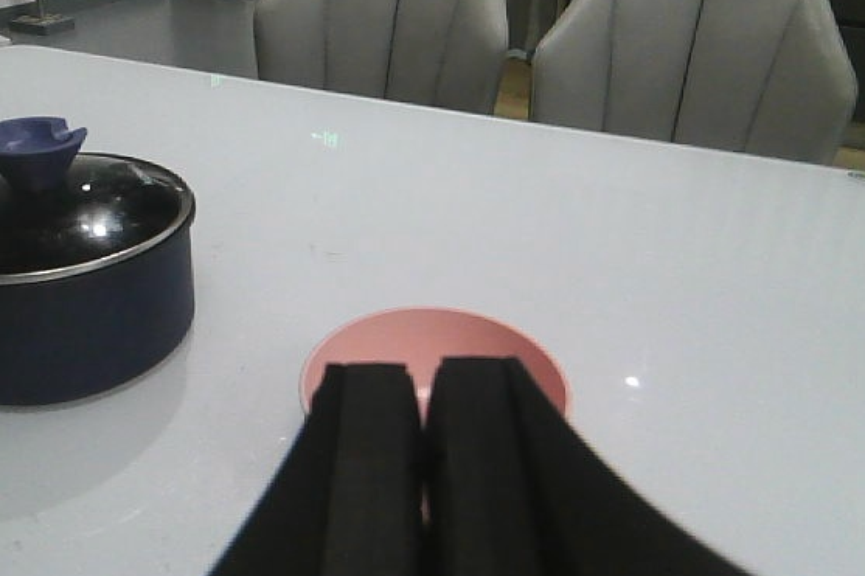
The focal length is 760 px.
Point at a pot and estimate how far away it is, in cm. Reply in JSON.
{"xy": [53, 264], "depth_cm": 40.4}
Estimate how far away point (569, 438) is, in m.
0.094
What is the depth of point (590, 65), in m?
1.165
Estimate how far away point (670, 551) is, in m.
0.070
